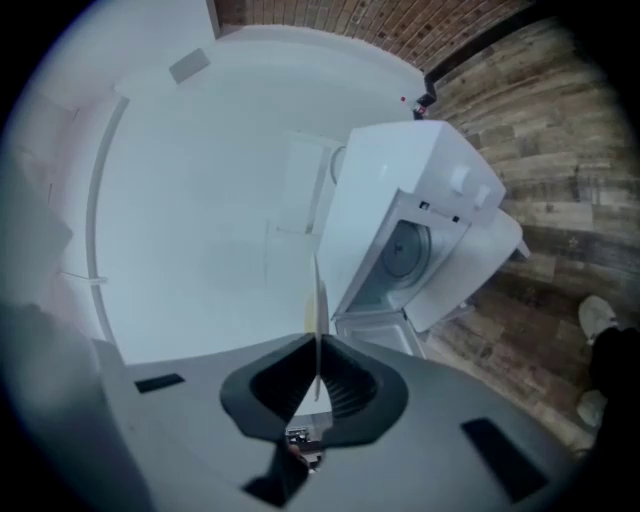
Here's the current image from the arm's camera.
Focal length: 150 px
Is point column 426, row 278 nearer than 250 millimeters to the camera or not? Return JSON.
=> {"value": false}
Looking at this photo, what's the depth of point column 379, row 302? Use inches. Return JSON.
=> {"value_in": 17.3}
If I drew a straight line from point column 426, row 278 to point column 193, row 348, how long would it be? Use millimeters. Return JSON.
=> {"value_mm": 1129}
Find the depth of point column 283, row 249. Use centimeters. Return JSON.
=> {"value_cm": 67.1}
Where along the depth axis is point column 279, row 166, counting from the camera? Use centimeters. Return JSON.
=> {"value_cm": 60.5}
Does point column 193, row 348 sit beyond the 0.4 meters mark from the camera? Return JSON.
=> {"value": true}
